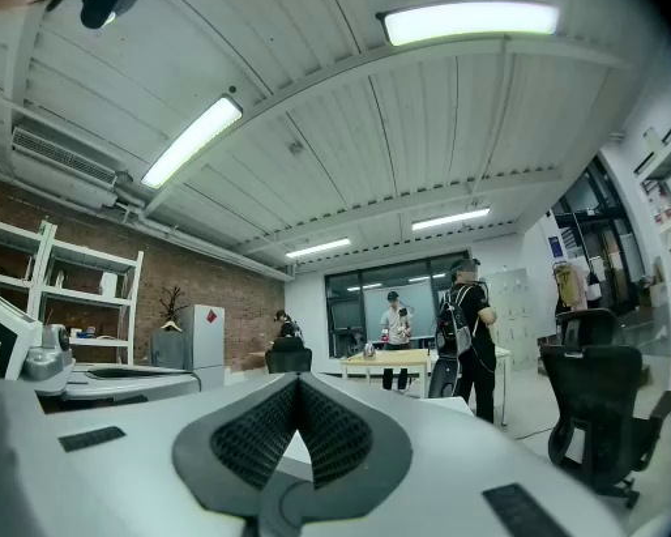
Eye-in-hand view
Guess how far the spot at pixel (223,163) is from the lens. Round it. Approx. 1.8 metres.
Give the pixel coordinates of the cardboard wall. This image doesn't seem to have a cardboard wall in it.
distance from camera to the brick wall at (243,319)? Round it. Approx. 3.6 metres.
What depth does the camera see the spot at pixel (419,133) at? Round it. Approx. 1.8 metres.
